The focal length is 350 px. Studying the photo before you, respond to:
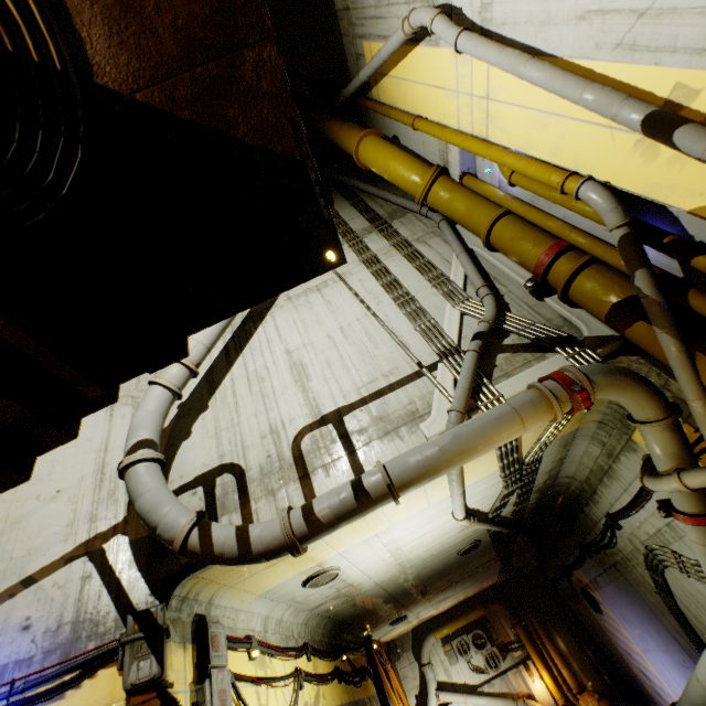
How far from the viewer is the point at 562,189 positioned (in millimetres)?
5062

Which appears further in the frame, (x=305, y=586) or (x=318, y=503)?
(x=305, y=586)

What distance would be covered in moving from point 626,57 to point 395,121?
6.81 metres

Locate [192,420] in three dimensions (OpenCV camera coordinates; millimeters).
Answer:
(-3257, 1377, 7164)

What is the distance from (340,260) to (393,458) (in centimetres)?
288

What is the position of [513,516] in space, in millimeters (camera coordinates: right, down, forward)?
(4550, 4644, 10008)

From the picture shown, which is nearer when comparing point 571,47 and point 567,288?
point 571,47

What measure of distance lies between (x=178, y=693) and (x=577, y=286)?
327 inches

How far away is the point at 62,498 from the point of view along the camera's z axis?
19.0 feet

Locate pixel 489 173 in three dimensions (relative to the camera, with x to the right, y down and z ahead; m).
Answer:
(3.00, -3.94, 7.76)

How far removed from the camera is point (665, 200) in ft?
13.9

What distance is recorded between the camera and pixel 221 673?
5262 millimetres

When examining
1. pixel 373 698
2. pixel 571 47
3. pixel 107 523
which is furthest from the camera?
pixel 373 698

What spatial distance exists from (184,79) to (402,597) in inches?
570

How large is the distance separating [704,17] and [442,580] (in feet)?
49.2

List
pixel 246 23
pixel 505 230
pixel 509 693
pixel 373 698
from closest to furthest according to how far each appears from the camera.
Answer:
1. pixel 246 23
2. pixel 505 230
3. pixel 373 698
4. pixel 509 693

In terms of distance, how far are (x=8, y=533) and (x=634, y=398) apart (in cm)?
932

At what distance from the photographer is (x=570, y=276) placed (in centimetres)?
589

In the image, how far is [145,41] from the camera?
7.72 ft

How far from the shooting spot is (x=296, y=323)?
27.2 feet

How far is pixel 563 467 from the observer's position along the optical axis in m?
8.89

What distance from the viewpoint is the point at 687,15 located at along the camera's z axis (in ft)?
11.0

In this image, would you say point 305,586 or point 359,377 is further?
point 305,586
